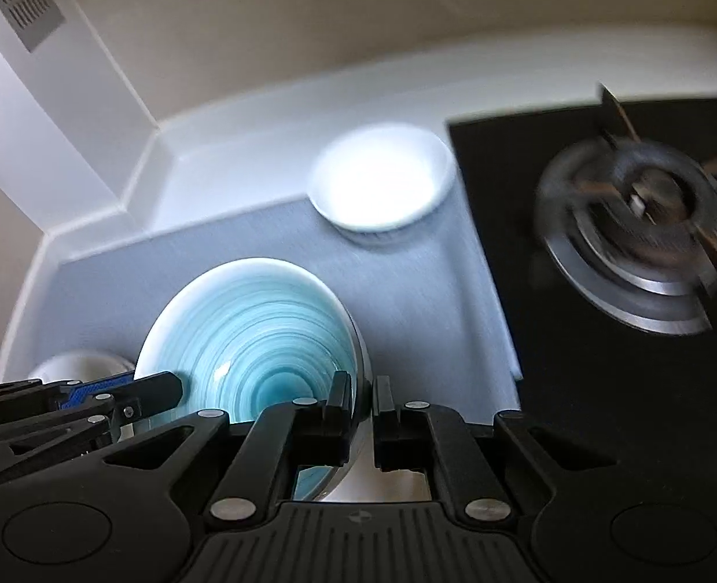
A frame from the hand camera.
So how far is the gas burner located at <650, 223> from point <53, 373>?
Roughly 54 centimeters.
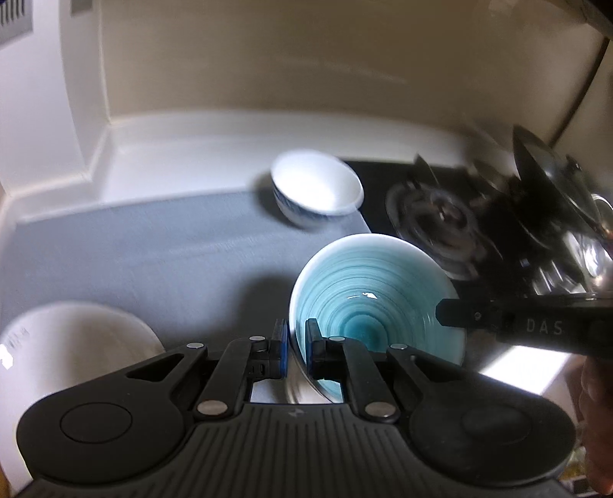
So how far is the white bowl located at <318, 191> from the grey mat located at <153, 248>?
Roughly 23 centimeters.
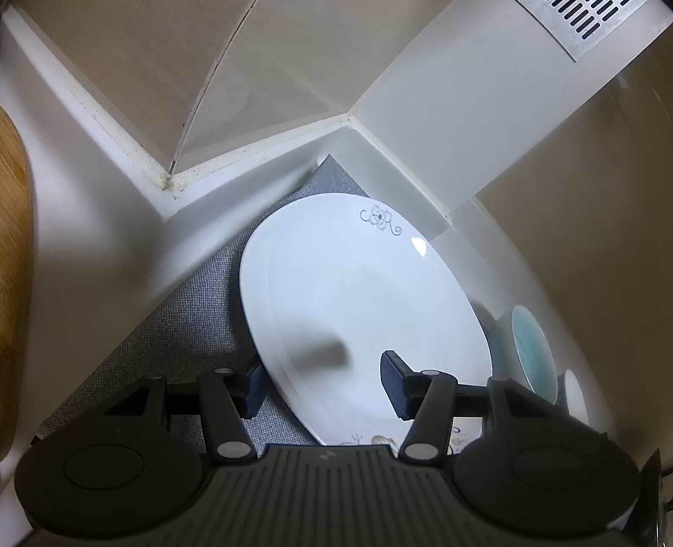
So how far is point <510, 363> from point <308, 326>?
Roughly 20 centimeters.
